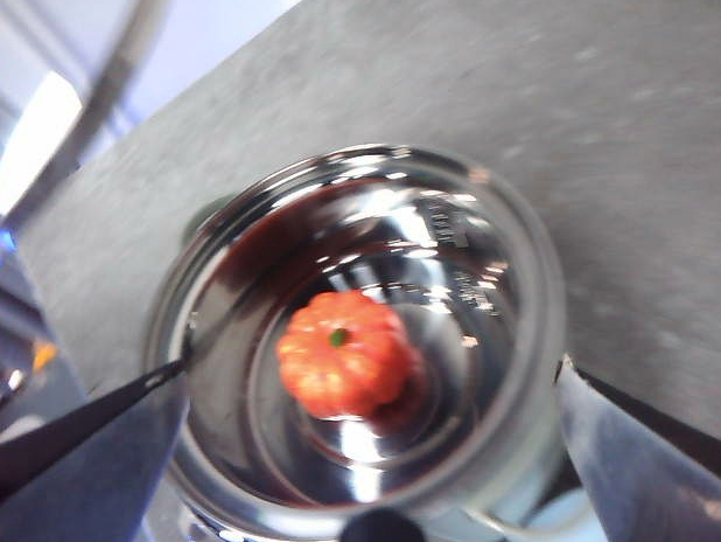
Operator: What's the distance to the spot at pixel column 445, row 33 from the camera position?
Options: 249.4 cm | 123.2 cm | 60.9 cm | 30.1 cm
Robot: 60.9 cm
Operator: Compute the depth of the spot at pixel column 663, row 30 in camera coordinates.
Options: 25.3 cm | 6.5 cm | 12.8 cm | 49.7 cm
Robot: 49.7 cm
Operator: I'm wondering how far the spot at pixel column 663, row 30 is from the pumpkin seen at column 340, row 352.
Options: 67.3 cm | 45.2 cm | 30.4 cm
Robot: 45.2 cm
Operator: distance camera the pumpkin seen at column 340, row 352
Options: 30.2 cm | 52.6 cm
Robot: 30.2 cm
Operator: Checking: how far is the spot at pixel column 205, row 238 from my camera right now?
Options: 34.7 cm | 129.2 cm | 83.4 cm | 53.8 cm
Robot: 34.7 cm
Operator: Please identify which of the spot at pixel column 204, row 167 and the spot at pixel column 270, row 230 is nearest the camera.
Options: the spot at pixel column 204, row 167 | the spot at pixel column 270, row 230
Robot: the spot at pixel column 270, row 230
Operator: Work out how far the spot at pixel column 342, row 117 is from the camera's viewpoint.
Options: 27.8 cm | 124.0 cm | 58.7 cm
Robot: 58.7 cm
Operator: Where along the depth axis is the spot at pixel column 466, row 320, counting from the camera?
Options: 26.2 cm | 37.2 cm
Robot: 37.2 cm
